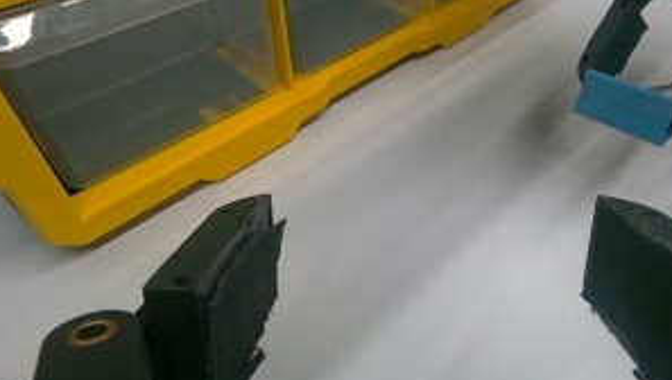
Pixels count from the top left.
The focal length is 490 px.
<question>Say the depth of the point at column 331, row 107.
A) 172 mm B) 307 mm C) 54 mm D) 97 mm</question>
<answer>B</answer>
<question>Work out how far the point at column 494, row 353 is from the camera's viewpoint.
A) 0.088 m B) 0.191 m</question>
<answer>B</answer>
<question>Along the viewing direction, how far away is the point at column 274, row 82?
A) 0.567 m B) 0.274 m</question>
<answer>B</answer>
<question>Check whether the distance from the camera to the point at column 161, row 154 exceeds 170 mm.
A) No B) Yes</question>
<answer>B</answer>
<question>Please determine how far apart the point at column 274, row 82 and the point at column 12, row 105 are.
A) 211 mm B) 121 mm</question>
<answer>B</answer>
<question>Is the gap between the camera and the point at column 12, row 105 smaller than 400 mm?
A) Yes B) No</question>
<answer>A</answer>
